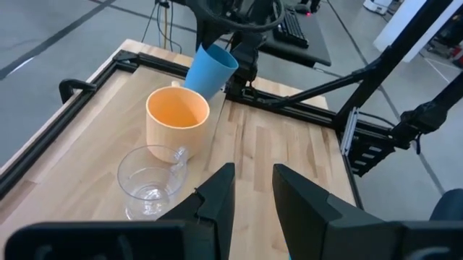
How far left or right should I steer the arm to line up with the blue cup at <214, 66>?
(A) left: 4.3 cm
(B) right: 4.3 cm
(A)
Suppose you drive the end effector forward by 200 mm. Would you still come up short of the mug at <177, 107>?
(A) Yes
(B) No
(A)
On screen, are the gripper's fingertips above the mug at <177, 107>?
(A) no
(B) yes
(A)
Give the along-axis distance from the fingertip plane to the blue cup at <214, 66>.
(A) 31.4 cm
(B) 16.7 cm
(A)
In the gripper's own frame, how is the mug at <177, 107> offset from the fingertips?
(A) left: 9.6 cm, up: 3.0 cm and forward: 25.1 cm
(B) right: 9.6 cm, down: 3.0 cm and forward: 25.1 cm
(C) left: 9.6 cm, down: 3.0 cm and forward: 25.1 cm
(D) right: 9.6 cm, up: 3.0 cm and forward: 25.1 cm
(C)
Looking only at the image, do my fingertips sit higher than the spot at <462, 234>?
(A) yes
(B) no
(A)
